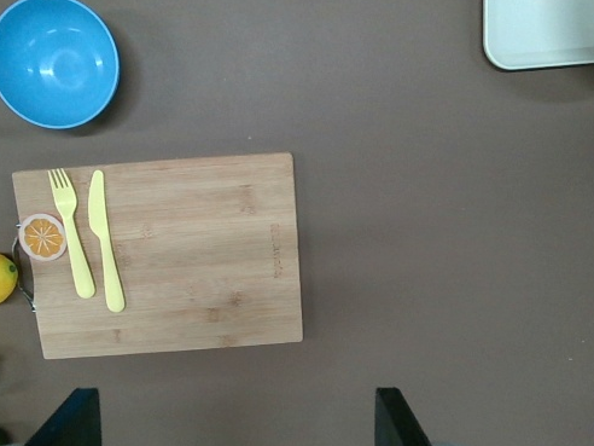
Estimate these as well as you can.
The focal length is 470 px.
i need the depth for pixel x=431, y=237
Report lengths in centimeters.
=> 59.7 cm.
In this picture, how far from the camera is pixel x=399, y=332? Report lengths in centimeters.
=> 61.8 cm.
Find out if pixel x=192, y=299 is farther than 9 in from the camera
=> Yes.
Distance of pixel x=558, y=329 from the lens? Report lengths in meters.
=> 0.636 m.
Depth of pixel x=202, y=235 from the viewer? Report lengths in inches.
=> 21.9 in.
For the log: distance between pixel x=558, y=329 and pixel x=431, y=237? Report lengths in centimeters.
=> 21.8 cm.
